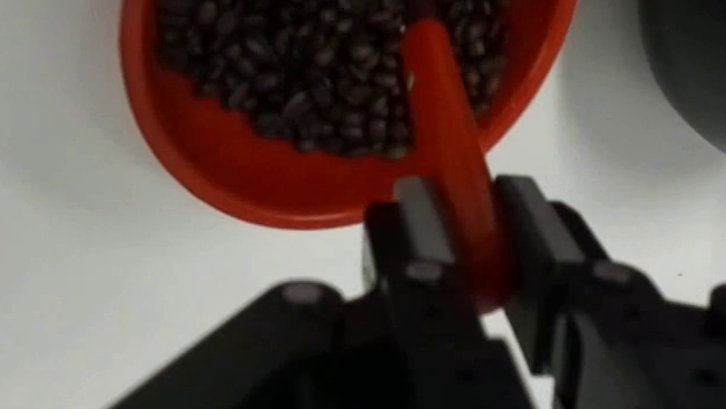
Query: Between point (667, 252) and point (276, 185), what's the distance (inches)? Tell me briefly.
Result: roughly 12.2 in
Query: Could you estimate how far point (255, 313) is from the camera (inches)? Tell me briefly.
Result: 4.7 in.
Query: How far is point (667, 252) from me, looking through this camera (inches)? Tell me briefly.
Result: It's about 20.2 in away.
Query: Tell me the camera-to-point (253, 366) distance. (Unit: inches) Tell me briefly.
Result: The depth is 4.2 in.
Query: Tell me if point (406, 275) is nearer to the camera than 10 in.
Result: Yes.
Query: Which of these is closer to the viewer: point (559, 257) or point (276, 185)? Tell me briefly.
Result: Point (559, 257) is in front.
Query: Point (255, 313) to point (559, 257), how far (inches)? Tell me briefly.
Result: ~2.0 in
